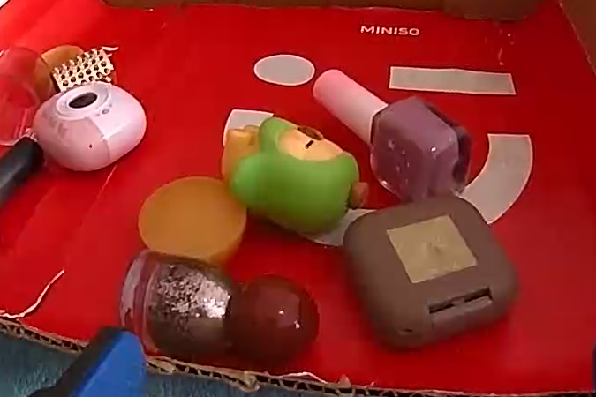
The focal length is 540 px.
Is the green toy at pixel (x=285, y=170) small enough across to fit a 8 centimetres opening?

yes

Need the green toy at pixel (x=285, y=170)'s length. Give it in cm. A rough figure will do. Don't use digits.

five centimetres

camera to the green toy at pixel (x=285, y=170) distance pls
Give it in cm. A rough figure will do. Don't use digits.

seventeen centimetres

